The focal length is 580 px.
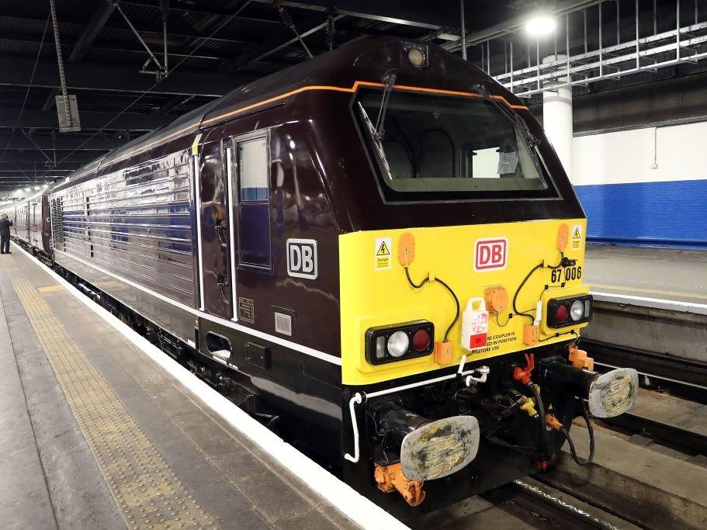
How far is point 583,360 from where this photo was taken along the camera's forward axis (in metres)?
4.08

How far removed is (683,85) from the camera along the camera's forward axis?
42.6 feet

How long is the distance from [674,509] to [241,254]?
3518 mm

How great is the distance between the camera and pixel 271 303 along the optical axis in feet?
12.2

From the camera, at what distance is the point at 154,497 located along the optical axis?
9.47ft

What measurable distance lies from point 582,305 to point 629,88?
12.1 metres

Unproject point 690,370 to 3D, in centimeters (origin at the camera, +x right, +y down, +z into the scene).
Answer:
(400, 125, 679)

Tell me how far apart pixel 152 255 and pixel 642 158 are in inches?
496

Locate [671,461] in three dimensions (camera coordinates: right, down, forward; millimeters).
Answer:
(2670, 1647, 4805)

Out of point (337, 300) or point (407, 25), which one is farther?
point (407, 25)

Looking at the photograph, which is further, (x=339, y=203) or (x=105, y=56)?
(x=105, y=56)

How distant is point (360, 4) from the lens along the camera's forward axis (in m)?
9.16

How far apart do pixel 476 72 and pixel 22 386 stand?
428cm

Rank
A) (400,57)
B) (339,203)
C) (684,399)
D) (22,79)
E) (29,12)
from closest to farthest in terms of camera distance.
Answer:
(339,203) → (400,57) → (684,399) → (29,12) → (22,79)

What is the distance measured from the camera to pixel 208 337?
15.5ft

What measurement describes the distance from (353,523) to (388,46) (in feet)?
9.04

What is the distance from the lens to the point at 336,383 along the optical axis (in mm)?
3222

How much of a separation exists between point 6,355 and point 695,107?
13866 mm

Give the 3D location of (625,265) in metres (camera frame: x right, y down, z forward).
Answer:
(5.41, 0.00, 11.39)

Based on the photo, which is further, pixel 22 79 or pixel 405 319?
pixel 22 79

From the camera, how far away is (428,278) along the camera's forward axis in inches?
128

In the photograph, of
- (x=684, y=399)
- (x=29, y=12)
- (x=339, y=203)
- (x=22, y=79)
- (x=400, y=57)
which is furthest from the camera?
(x=22, y=79)

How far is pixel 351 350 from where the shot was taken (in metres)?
3.06
